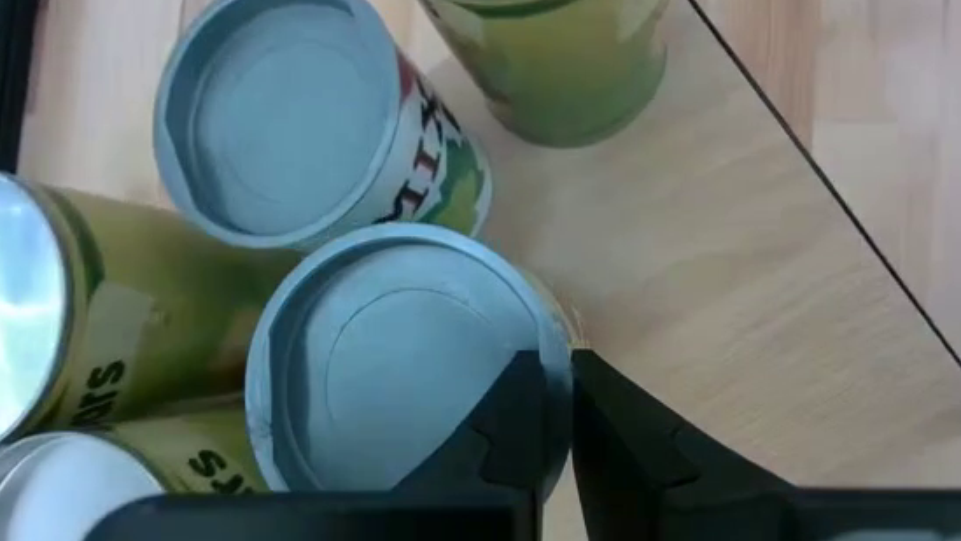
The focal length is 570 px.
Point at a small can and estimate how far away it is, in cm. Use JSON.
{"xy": [401, 317], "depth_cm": 11.1}
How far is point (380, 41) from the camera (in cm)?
12.7
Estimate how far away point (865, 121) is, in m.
0.221
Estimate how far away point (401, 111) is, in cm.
12.7
